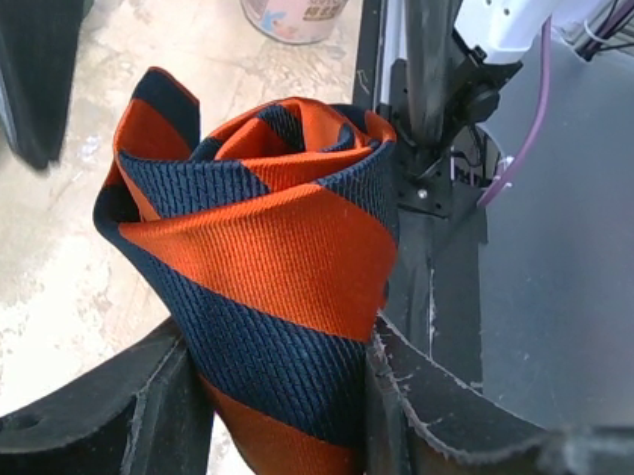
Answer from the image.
Estimate how far from the lens the point at 607,24 is. Use centimetres. Number only. -> 77.9
Not the pixel distance, the real one: how far is the point at 391,83 from the point at 215,86? Use centimetres. Number only. -> 19.9
Give me the depth of the point at 391,83. Use centimetres. Number only. -> 64.8
Please tell me the depth of the point at 43,336 as seen from the camera. Use centimetres. Number only. -> 41.2
Hey, which is nearer the camera, the point at 306,192 or the point at 554,0? -> point at 306,192
What distance is the point at 215,86 from the camera at? Use centimetres. Number only. -> 57.0
Let me know the depth of the point at 93,71. Use centimetres. Number only. -> 52.7
How far is the point at 43,336 to the point at 554,0? Use centimetres. Number only. -> 45.2
